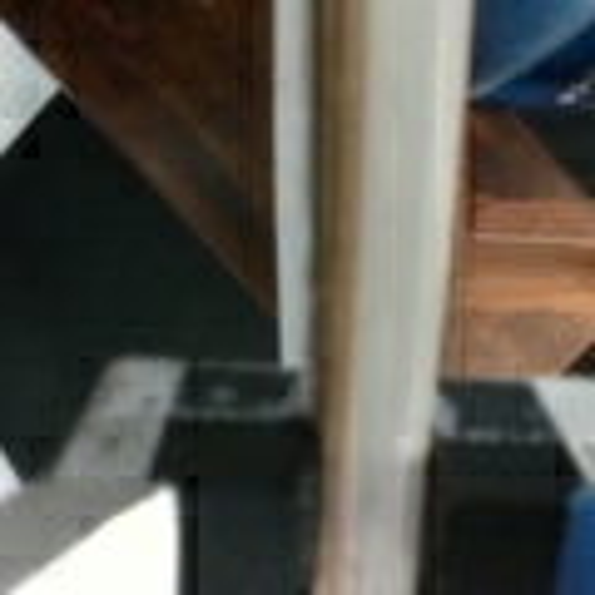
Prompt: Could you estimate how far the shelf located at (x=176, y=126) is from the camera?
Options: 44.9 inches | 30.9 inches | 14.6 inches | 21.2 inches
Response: 14.6 inches

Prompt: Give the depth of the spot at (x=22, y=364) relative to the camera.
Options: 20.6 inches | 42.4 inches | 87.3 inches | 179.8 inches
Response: 20.6 inches

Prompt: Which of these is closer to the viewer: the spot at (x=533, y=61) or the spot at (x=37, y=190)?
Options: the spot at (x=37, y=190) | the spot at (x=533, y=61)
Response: the spot at (x=533, y=61)

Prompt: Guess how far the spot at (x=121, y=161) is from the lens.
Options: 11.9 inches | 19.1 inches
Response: 19.1 inches

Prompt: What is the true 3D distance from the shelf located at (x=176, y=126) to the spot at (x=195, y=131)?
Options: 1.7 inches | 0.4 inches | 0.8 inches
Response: 0.4 inches

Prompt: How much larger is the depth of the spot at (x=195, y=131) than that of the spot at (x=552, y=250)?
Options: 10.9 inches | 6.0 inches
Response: 6.0 inches

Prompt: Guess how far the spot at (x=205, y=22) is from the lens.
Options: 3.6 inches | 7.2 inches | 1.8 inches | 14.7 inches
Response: 14.7 inches

